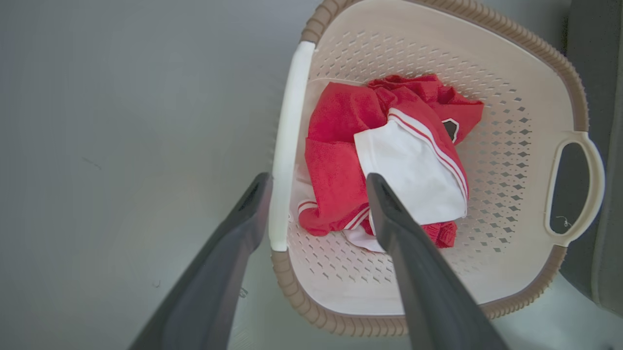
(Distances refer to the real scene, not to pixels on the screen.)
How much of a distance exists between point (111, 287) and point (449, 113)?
41.0 cm

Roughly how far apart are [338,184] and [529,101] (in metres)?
0.205

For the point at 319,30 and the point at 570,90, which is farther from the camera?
the point at 570,90

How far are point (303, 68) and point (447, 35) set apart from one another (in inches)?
5.63

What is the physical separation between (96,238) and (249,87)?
0.765 feet

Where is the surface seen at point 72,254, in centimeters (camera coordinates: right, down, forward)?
(-24.9, 9.2, 23.7)

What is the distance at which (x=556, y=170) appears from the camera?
0.689 feet

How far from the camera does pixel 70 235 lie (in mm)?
236

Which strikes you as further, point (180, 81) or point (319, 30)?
point (180, 81)

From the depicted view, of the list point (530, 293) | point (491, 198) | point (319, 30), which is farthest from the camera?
point (491, 198)

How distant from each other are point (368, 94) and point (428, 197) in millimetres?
116

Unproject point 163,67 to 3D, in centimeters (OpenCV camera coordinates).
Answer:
(-15.7, -10.7, 25.1)

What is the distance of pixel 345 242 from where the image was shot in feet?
0.816

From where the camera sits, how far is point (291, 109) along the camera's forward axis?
0.115 m

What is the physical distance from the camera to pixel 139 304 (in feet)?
0.838

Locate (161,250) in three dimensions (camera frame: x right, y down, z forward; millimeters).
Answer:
(-167, 94, 264)

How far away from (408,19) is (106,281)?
38.1cm

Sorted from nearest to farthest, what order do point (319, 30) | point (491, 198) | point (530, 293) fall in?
point (319, 30) → point (530, 293) → point (491, 198)

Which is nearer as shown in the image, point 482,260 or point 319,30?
point 319,30

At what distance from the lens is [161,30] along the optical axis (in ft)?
0.801

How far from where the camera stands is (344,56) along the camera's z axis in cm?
21.0

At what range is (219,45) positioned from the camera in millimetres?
263

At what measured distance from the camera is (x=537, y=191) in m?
0.223
